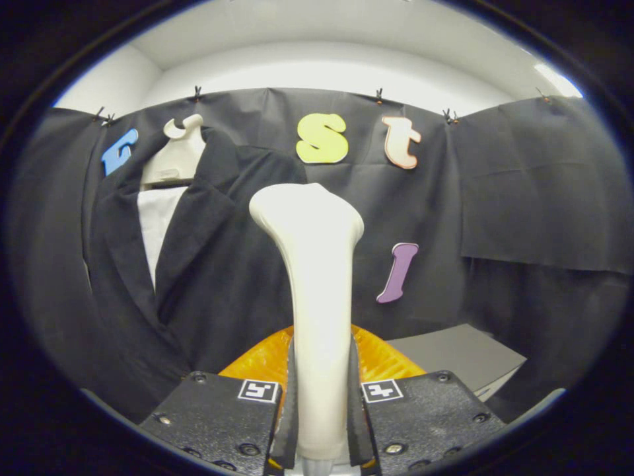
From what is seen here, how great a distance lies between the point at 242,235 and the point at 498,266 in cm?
97.0

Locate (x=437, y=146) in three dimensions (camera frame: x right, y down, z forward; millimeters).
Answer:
(597, -531, 844)

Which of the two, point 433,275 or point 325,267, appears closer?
point 325,267

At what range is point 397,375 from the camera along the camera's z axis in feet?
0.230

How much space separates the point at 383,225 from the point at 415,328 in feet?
2.055

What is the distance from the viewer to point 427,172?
0.839 meters

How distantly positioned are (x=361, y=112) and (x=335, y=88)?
0.662 feet

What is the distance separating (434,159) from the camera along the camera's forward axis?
844 mm

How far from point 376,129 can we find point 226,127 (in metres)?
0.630

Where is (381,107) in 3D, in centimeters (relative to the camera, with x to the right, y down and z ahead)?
(29.8, -71.8, 79.5)

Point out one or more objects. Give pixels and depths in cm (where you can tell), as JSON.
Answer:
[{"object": "cream-white garment steamer", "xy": [314, 264], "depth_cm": 12.0}, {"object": "pale hanger", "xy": [177, 158]}, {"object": "black suit jacket", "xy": [207, 264], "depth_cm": 25.5}]

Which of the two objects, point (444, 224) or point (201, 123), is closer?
point (201, 123)

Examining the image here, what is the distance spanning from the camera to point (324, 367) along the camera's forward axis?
0.088 m

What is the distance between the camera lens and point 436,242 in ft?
2.830

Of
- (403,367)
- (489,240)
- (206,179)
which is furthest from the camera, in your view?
(489,240)

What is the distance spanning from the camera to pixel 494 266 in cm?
68.3

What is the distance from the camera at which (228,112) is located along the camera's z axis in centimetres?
66.6

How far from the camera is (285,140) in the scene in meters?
0.725
